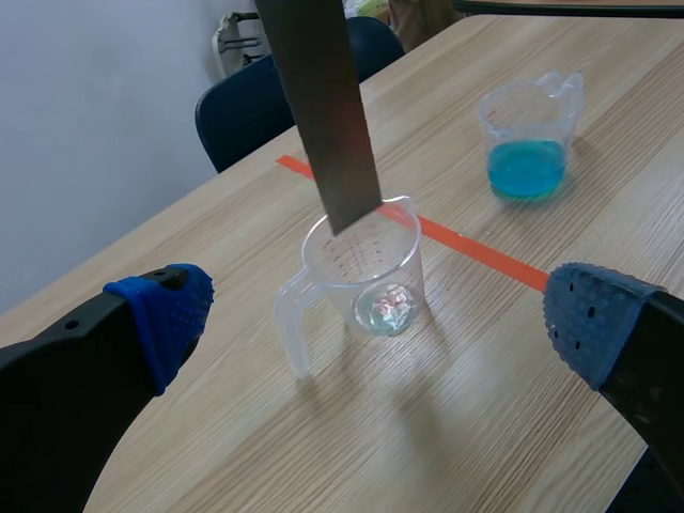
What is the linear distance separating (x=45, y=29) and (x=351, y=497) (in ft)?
6.059

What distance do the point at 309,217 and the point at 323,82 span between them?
0.308 meters

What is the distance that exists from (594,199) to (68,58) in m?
1.818

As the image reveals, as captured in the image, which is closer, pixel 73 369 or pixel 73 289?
pixel 73 369

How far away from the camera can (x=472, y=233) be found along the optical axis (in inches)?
16.39

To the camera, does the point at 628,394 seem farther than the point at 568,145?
No

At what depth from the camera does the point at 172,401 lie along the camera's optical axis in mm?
375

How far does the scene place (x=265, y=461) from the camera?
1.031 ft

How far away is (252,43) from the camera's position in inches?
86.57

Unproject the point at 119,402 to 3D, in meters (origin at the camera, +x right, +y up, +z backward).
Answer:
(-0.044, -0.027, -0.082)

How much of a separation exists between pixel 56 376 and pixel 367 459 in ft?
0.871

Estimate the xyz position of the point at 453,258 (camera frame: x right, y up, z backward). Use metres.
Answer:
(0.104, 0.007, -0.401)

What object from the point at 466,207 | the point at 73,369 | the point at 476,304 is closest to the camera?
the point at 73,369

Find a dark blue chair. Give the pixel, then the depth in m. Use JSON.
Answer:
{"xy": [258, 107], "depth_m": 0.730}

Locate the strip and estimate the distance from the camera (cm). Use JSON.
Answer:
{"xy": [326, 107], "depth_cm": 21.1}

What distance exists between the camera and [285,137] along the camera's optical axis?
0.671 meters

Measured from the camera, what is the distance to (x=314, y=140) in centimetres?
22.1

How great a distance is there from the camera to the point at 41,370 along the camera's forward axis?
64mm

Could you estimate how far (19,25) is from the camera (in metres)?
1.382
